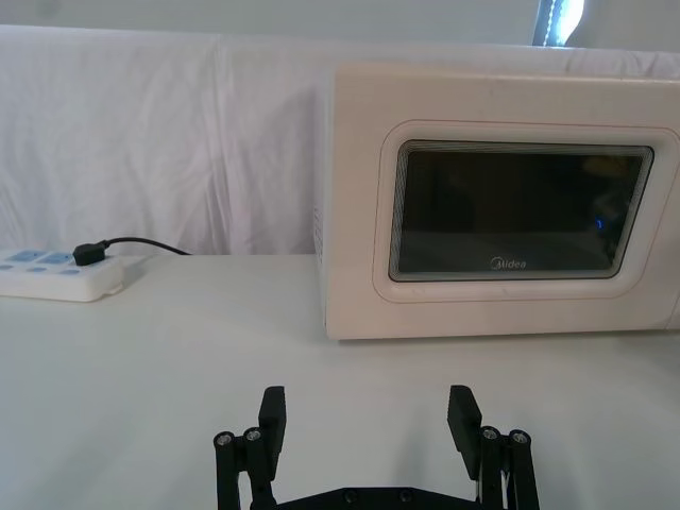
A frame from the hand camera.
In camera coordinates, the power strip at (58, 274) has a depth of 18.6 in.
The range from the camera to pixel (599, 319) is 16.3 in.
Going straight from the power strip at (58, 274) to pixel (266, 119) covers 13.3 in.
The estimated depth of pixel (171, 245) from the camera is 26.1 in.
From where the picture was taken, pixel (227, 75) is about 23.4 in away.
